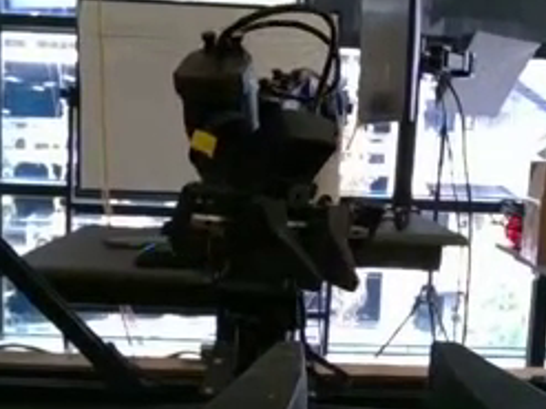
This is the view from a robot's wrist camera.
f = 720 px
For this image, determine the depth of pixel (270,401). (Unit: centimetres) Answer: 8.0 cm
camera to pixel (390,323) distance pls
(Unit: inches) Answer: 131.2 in
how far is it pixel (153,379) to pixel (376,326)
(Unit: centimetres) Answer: 265.5 cm
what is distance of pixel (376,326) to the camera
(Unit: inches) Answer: 131.4 in
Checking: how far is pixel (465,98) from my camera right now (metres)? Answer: 3.067 m
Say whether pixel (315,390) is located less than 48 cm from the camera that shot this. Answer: nope
